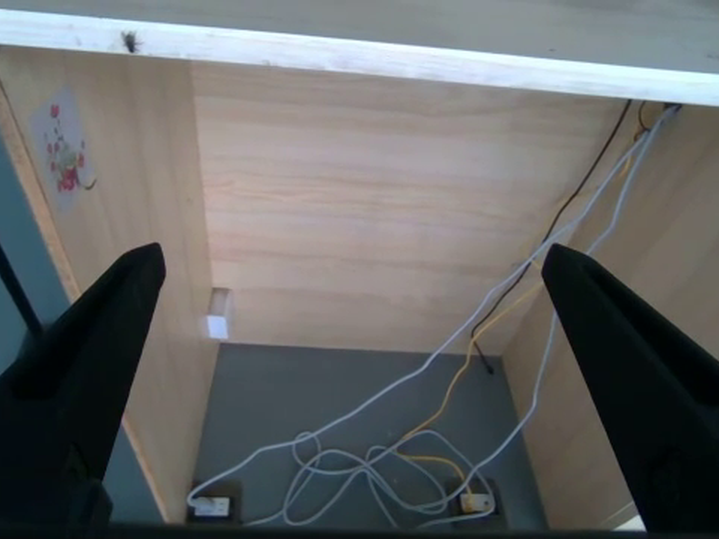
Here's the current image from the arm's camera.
Between the spot at [193, 407] and the spot at [330, 126], the lens is nearest to the spot at [330, 126].
The spot at [616, 32] sits 0.34 m from the camera.
In camera coordinates, the spot at [168, 241] has a depth of 0.71 m.
Between the spot at [706, 298] and the spot at [411, 189], the lens is nearest to the spot at [706, 298].
Measured in 3D, the distance from the spot at [330, 126] to the spot at [706, 298] is 0.62 m.
